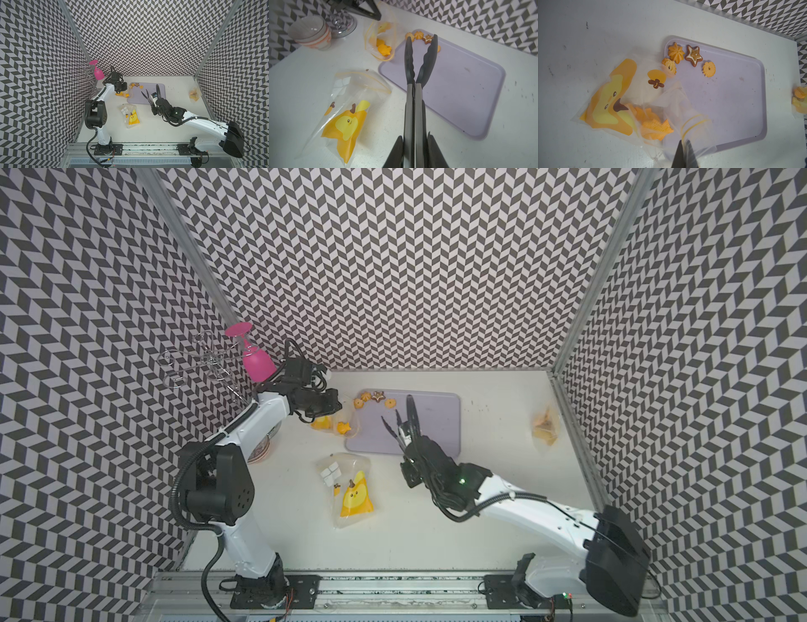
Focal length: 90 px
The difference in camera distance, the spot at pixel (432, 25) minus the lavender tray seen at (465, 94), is 0.163m.
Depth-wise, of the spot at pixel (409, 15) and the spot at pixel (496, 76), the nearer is the spot at pixel (496, 76).
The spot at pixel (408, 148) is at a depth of 0.069m.
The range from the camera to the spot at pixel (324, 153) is 0.240m.
